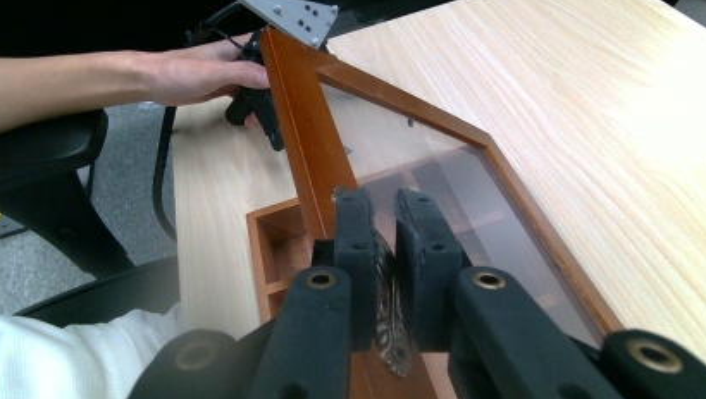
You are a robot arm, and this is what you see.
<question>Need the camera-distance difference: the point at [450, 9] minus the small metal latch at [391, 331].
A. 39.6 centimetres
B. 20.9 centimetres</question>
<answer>A.</answer>
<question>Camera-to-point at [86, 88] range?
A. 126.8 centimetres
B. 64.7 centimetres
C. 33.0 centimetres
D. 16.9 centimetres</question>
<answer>C.</answer>
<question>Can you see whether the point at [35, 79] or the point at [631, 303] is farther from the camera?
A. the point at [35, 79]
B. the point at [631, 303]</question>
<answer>A.</answer>
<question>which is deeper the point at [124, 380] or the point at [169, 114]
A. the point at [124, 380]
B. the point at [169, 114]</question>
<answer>B.</answer>
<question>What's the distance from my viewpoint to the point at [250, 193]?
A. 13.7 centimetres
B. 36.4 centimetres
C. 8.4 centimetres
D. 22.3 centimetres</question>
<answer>B.</answer>
